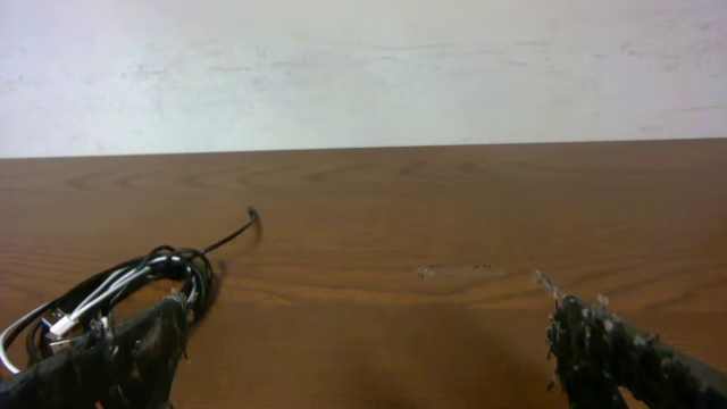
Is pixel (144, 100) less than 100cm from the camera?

yes

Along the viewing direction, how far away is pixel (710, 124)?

55.3cm

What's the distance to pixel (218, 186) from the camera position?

54.3cm

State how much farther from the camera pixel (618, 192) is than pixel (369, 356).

16.6cm

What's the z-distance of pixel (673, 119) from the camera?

55.4cm

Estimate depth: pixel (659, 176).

47.5cm

